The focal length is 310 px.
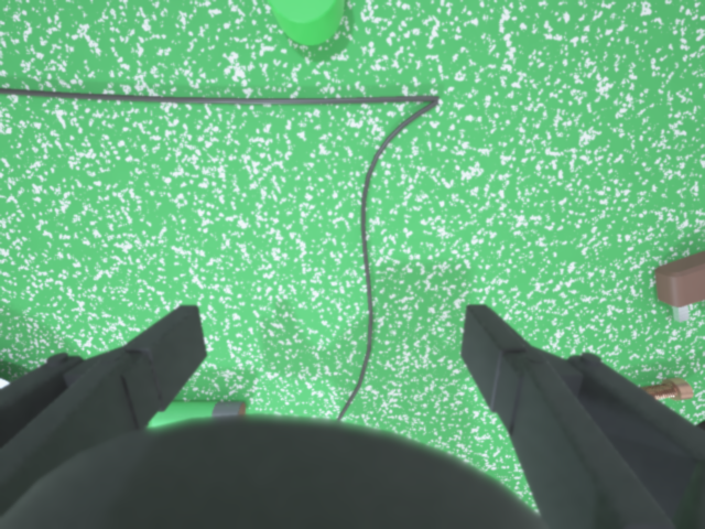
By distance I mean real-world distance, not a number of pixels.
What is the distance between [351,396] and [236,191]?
0.175 metres

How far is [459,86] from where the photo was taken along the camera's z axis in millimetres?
182

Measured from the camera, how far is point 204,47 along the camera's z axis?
17.6cm

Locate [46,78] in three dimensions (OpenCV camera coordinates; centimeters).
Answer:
(-17.9, -10.9, 18.0)

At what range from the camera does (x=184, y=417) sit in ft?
0.762

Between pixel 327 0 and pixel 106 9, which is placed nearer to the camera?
pixel 327 0

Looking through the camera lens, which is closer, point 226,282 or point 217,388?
point 226,282

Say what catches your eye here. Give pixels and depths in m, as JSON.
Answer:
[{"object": "bolt", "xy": [671, 389], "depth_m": 0.233}, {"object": "plug", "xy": [682, 283], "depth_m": 0.200}, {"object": "battery", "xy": [197, 411], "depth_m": 0.234}]

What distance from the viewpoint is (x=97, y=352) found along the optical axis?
235mm

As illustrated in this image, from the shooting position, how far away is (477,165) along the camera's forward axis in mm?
195

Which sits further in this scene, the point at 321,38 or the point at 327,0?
the point at 321,38

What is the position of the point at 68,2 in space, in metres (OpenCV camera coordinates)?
(-0.156, -0.144, 0.169)

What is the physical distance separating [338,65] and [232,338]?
19.7 cm

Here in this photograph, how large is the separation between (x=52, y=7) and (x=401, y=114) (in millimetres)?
202

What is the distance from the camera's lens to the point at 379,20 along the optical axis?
0.172 meters

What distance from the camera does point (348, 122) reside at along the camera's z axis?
0.187 m

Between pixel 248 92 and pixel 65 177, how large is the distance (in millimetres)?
131

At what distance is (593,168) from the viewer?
0.196 metres
